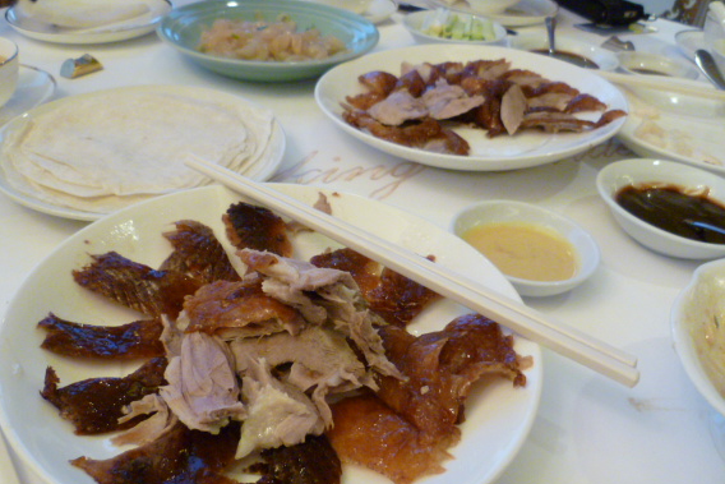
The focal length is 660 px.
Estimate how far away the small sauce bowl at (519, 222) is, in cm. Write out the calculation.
Opposite edges: (484, 201), (576, 287)
Physical span ~ 7.5 cm
Span in pixels = sqrt((576 - 484)**2 + (287 - 201)**2) = 126 px
Depth = focal length * physical span / span in pixels = 660 * 7.5 / 126 = 39.3 cm
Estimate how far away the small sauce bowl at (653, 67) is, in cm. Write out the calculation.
Opposite edges: (618, 61), (697, 69)
Physical span ~ 7.8 cm
Span in pixels = sqrt((697 - 618)**2 + (69 - 61)**2) = 79 px
Depth = focal length * physical span / span in pixels = 660 * 7.8 / 79 = 65.2 cm
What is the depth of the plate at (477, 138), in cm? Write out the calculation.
Opposite edges: (319, 107), (628, 107)
Physical span ~ 26.4 cm
Span in pixels = 628 - 319 = 309 px
Depth = focal length * physical span / span in pixels = 660 * 26.4 / 309 = 56.4 cm
